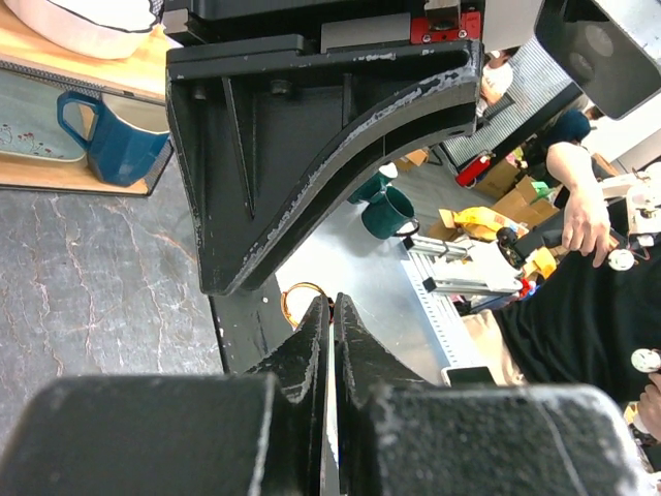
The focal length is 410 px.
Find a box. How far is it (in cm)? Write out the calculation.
Position in the image: (499, 180)
Opposite edges: (486, 194), (513, 163)
Span in the image = sqrt((513 - 486)**2 + (194 - 163)**2) = 41 px
Physical span ~ 41.1 cm
Depth = focal length * physical span / span in the image = 410 * 41.1 / 41 = 411.0 cm
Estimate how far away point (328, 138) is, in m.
0.13
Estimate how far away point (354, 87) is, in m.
0.12
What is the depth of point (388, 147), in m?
0.16
